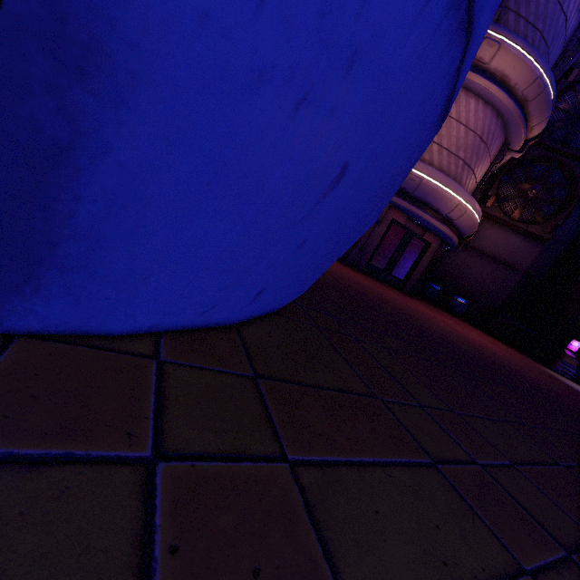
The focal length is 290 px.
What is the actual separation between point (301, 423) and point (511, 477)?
1.44m

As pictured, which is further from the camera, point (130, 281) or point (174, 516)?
point (130, 281)

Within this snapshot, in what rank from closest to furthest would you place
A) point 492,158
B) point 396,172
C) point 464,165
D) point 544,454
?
point 396,172 < point 544,454 < point 464,165 < point 492,158

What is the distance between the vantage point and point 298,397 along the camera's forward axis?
1.39 metres

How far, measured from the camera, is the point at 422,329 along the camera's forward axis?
5.56 m

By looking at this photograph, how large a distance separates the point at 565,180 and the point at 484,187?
3687 mm

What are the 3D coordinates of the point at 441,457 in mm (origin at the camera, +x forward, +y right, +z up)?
(1525, 798, -879)

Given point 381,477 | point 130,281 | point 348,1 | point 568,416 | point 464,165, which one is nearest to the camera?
point 348,1

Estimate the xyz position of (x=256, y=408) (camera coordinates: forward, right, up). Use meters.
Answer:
(1.17, -0.14, -0.48)

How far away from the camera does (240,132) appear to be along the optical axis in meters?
0.76

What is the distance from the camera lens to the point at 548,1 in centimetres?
1002

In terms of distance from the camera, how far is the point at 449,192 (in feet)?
35.2

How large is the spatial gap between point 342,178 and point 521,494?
1.92m

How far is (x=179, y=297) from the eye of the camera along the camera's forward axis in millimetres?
1136

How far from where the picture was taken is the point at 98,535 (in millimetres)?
588

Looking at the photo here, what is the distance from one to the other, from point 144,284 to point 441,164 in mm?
13095

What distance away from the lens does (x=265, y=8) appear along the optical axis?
0.62m

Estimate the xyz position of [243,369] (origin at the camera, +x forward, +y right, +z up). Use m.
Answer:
(1.38, -0.22, -0.38)

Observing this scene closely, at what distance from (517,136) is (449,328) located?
932 cm

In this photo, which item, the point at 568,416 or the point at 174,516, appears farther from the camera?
the point at 568,416

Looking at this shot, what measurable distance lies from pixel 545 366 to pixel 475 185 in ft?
31.5

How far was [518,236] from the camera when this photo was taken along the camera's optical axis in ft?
56.1

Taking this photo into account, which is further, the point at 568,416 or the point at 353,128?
the point at 568,416
